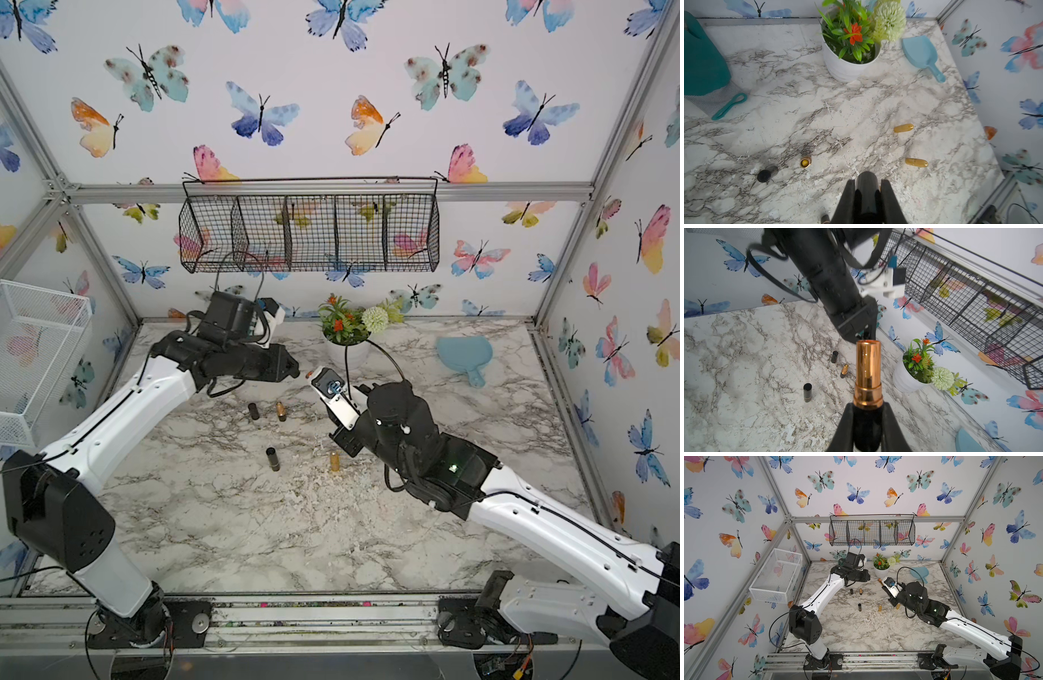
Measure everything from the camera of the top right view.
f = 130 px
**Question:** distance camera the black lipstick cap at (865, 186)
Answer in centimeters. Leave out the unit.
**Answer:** 8.6

